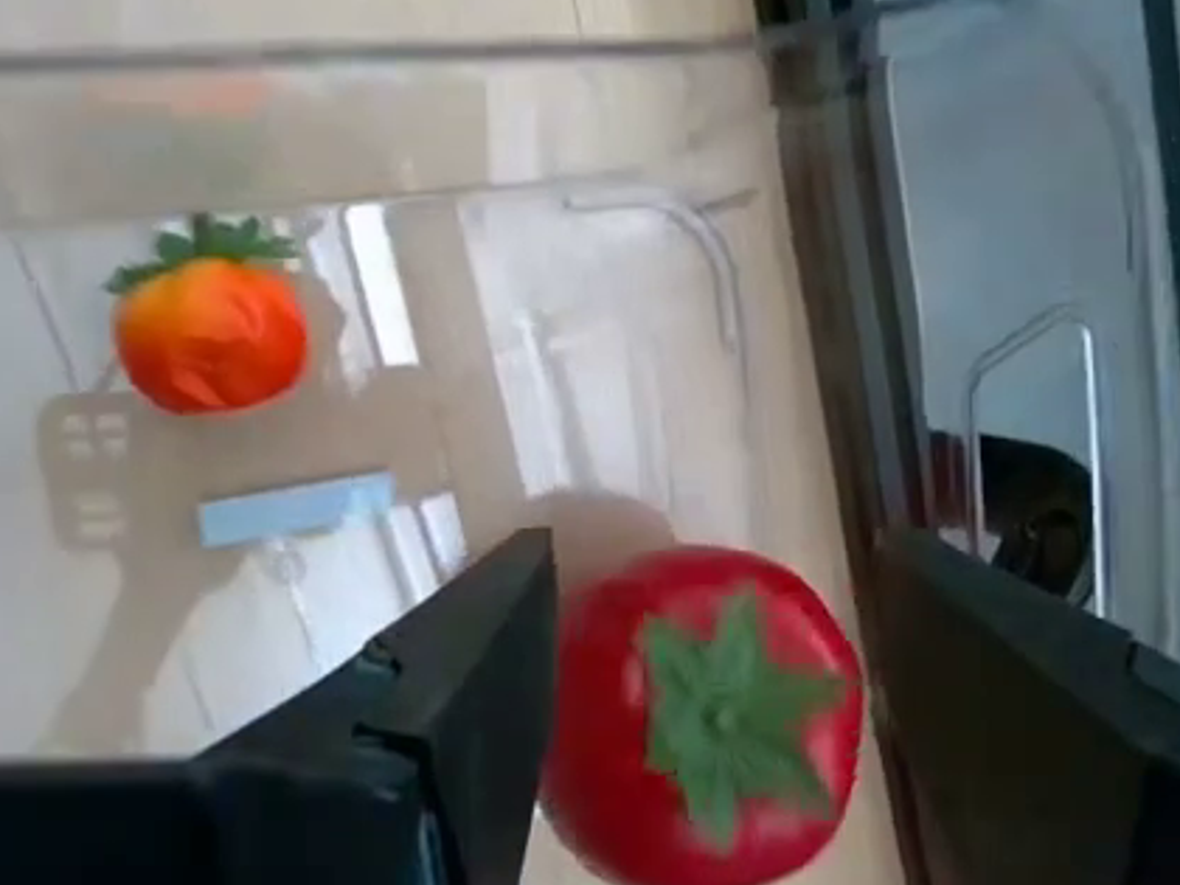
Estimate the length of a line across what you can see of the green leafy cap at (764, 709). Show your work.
Actual span ≈ 4.0 cm
Edge pixels: (647, 747), (845, 683)
Span in the image = √((845 - 647)² + (747 - 683)²) = 208 px
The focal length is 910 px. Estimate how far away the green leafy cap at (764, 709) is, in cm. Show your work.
Depth = focal length × actual span / span in the image = 910 × 4.0 / 208 = 17.5 cm
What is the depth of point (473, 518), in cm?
20.8
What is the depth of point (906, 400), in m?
0.23
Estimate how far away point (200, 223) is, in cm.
17.6
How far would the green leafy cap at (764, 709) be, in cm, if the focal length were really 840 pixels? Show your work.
Depth = focal length × actual span / span in the image = 840 × 4.0 / 208 = 16.2 cm
